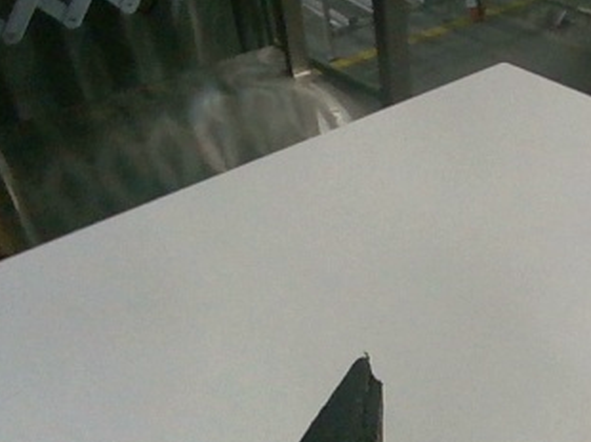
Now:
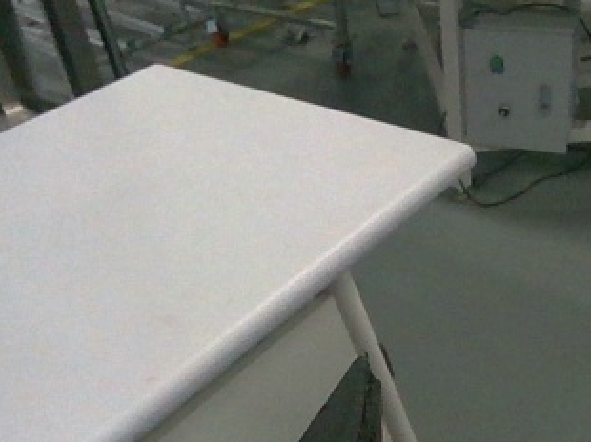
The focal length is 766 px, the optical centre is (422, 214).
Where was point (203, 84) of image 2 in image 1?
[567, 96]
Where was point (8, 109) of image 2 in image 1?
[297, 72]
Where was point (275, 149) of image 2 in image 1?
out of view
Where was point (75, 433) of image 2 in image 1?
out of view
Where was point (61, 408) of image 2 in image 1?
out of view
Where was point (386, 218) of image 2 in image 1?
out of view
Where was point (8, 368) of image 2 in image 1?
out of view
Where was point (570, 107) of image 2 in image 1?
out of view
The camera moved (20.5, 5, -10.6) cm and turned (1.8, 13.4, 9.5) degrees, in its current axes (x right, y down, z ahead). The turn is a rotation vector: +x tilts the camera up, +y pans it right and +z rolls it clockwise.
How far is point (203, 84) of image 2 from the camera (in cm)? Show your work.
In image 1: (567, 96)
Lens distortion: small
Corrected for the turn = (567, 96) rotated by (-1.8, -13.4, -9.5) degrees = (368, 115)
Parallax in x = 368 - 203 = 165 px
Pixels from centre = 368 - 422 = -54 px
Depth = (focal length * move right - pixels from centre * move ahead) / parallax = (766 * 20.5 - (-54) * (-10.6)) / 165 = (15703 - 572.4) / 165 = 15130.6 / 165 = 91.7 cm
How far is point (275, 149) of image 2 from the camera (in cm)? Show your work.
In image 1: out of view, so can't triangulate
Estimated depth ~ 75.5 cm
